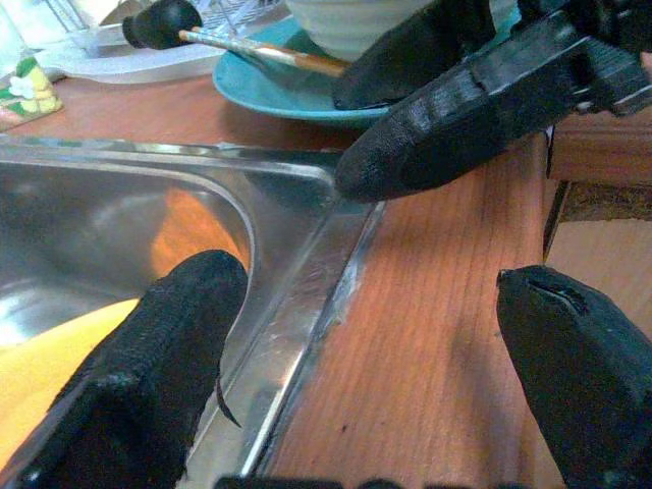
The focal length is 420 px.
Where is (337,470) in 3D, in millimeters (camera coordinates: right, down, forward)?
(3, 63, 113)

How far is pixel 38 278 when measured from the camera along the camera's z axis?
383mm

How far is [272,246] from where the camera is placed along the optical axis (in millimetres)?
179

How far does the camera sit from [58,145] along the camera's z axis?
31.5 cm

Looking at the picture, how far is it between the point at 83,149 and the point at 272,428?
27.3cm

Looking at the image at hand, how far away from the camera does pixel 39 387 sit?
287 mm

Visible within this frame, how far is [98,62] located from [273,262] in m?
0.380

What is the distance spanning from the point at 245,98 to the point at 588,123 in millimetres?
200

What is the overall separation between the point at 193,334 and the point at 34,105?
421mm

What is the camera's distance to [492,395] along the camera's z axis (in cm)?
12.0

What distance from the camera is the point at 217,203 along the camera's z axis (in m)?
0.227

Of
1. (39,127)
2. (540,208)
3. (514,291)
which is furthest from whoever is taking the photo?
(39,127)

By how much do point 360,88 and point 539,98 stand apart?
0.103 m

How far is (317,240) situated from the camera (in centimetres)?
17.4

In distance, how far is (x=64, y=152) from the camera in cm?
30.1

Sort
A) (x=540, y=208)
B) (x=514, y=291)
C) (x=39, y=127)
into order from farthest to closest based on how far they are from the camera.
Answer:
(x=39, y=127) > (x=540, y=208) > (x=514, y=291)

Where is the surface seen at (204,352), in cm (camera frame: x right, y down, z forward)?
(-2.4, 2.1, 7.8)

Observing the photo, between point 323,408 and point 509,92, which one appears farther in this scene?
point 323,408

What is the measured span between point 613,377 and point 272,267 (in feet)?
0.415

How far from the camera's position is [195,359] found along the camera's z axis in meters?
0.074

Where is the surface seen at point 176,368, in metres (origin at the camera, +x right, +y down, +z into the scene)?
(-0.025, 0.020, 0.067)

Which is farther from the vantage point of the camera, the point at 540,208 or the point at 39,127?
the point at 39,127

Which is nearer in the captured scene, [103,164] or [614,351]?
[614,351]
